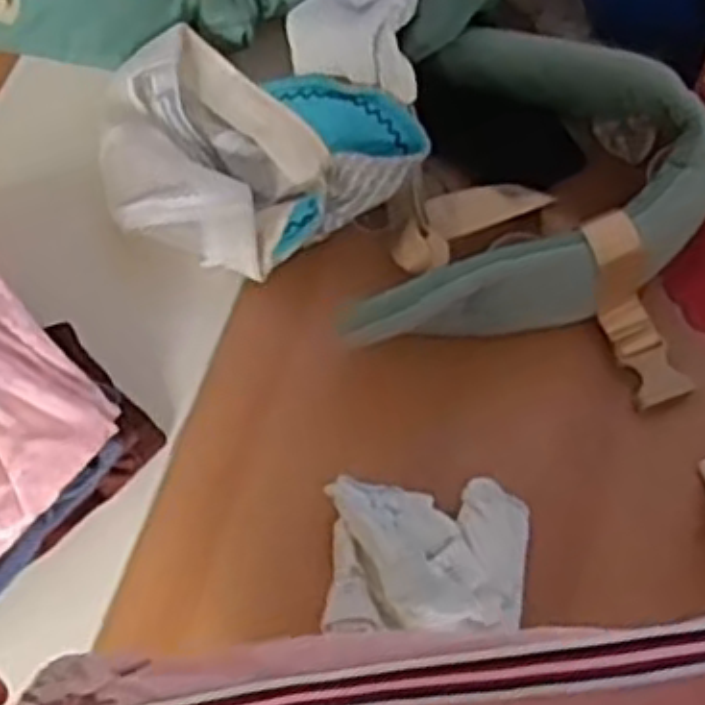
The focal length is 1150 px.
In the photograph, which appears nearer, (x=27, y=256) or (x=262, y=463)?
(x=262, y=463)

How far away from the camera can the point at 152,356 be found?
0.68 meters

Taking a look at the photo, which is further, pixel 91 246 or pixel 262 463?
pixel 91 246

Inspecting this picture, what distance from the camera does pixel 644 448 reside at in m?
0.66

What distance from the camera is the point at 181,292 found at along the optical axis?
704mm

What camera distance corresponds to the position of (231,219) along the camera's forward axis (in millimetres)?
656

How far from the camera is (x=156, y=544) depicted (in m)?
0.61

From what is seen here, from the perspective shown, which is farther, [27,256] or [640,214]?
[27,256]

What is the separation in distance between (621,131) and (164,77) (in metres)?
0.29

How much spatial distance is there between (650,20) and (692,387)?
0.23 meters

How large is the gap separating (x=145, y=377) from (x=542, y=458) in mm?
233

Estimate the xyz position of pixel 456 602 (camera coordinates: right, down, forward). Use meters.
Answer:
(0.050, 0.121, 0.563)

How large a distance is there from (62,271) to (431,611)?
315 millimetres

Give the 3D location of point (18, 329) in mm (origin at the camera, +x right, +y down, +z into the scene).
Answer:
(-172, -12, 588)

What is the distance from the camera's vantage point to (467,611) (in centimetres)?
56.3

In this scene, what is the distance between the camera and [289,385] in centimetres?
64.3

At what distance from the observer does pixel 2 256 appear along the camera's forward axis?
70.9cm

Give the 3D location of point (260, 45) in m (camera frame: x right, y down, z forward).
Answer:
(-0.058, -0.193, 0.717)

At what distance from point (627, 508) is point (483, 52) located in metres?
0.28

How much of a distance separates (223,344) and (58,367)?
0.354 ft

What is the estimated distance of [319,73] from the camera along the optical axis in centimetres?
67.4
